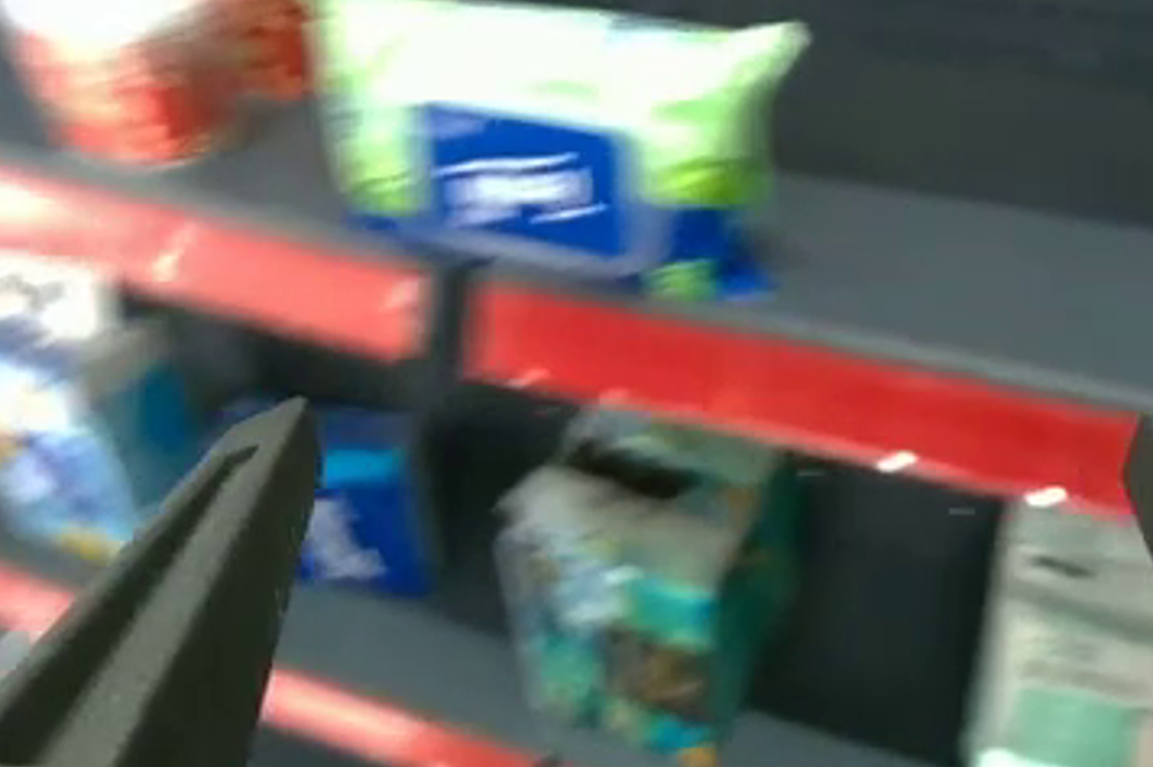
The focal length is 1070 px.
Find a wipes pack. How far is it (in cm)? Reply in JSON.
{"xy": [545, 134], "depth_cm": 41.6}
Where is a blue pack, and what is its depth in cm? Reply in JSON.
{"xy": [367, 551], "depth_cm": 84.3}
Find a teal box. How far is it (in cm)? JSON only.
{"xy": [646, 535], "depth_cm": 63.5}
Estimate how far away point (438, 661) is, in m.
0.827
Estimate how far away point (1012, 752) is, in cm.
67.4
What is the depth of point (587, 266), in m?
0.452
